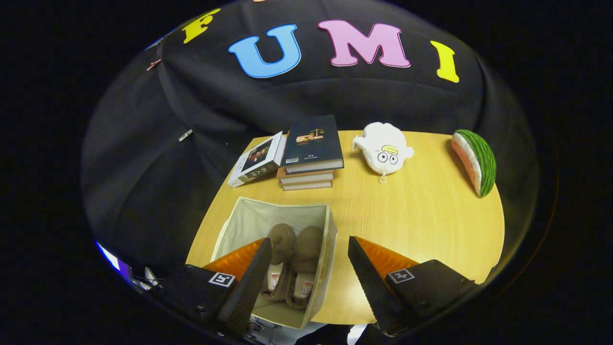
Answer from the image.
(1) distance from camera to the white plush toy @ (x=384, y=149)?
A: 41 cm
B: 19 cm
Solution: A
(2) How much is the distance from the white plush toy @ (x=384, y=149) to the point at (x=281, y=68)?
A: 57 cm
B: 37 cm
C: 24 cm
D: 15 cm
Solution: A
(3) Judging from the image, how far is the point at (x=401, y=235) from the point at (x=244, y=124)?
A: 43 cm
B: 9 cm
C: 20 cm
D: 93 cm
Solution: D
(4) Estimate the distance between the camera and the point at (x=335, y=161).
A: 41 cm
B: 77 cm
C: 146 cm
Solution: A
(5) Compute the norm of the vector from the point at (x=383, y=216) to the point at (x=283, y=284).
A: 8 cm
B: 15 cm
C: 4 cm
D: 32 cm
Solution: D
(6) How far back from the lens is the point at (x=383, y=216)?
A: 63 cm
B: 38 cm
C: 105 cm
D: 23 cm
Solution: B
